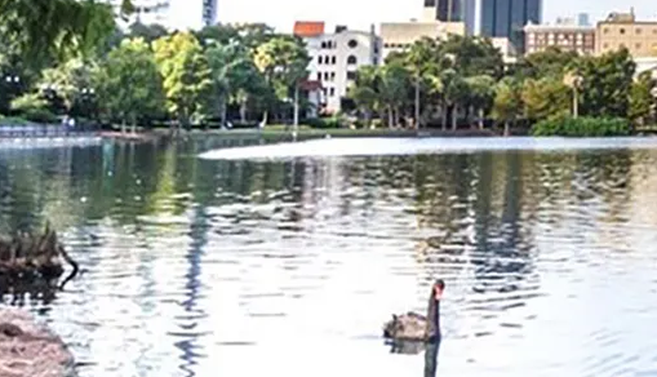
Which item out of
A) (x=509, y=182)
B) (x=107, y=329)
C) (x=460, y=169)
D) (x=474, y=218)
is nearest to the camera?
(x=107, y=329)

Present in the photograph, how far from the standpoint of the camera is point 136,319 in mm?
15456

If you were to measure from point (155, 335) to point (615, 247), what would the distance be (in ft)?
37.7

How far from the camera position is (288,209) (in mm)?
32237

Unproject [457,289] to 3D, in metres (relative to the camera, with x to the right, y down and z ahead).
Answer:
(1.72, 1.35, 18.04)

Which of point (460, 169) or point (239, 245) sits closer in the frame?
point (239, 245)

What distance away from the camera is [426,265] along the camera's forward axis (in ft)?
68.7

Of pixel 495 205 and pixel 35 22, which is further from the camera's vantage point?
pixel 495 205

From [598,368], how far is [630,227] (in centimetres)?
1503

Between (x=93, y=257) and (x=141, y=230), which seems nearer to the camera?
(x=93, y=257)

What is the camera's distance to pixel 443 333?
1446 cm

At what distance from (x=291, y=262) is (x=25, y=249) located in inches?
169

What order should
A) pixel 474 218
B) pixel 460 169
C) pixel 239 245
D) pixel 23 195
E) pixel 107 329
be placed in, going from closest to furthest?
1. pixel 107 329
2. pixel 239 245
3. pixel 474 218
4. pixel 23 195
5. pixel 460 169

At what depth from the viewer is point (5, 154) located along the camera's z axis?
60815 mm

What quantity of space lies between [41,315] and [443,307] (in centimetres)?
474

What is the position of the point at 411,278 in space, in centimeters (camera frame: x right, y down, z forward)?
(118, 128, 1938)

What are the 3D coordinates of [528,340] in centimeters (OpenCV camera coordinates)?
(210, 159, 1419)

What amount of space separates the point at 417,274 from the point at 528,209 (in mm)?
12535

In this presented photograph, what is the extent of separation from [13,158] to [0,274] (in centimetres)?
3939

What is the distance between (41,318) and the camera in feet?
50.6

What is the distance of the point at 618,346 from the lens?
45.7 ft

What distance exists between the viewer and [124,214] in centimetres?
2994

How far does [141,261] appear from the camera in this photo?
2117cm
